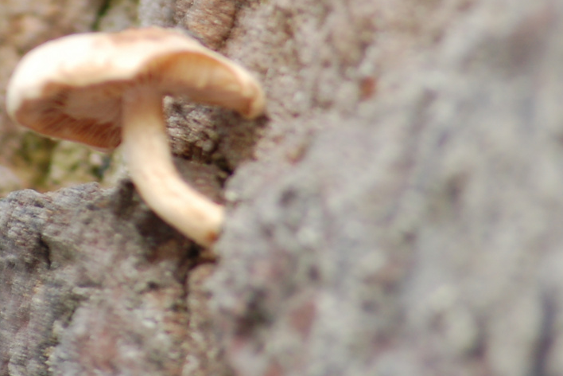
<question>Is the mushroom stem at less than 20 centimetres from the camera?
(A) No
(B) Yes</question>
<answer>B</answer>
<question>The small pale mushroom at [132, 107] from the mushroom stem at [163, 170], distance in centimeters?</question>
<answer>0.7 centimetres.</answer>
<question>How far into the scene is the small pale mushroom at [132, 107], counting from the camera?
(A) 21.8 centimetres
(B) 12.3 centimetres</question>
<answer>B</answer>
